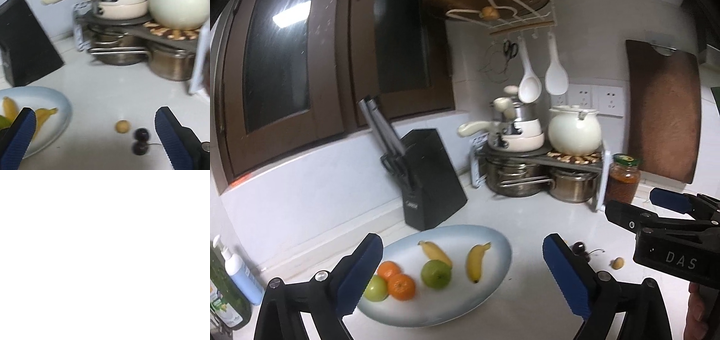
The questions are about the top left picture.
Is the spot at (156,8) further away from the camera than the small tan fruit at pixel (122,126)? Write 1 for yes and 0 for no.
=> 1
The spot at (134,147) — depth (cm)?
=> About 30.0 centimetres from the camera.
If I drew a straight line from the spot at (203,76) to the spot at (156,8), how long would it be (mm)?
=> It's about 198 millimetres.
